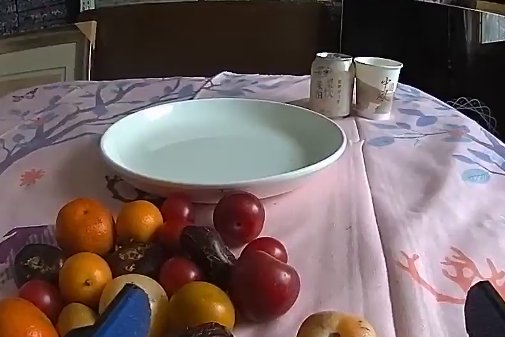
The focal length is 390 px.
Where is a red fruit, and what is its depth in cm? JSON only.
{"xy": [262, 283], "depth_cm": 20.6}
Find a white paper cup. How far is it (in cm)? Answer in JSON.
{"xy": [375, 73], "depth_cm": 53.6}
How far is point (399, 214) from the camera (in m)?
0.33
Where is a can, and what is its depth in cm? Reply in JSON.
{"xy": [329, 70], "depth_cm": 53.9}
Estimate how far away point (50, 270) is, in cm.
21.0
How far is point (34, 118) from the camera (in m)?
0.51
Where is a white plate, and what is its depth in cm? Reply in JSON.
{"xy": [202, 148], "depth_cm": 42.8}
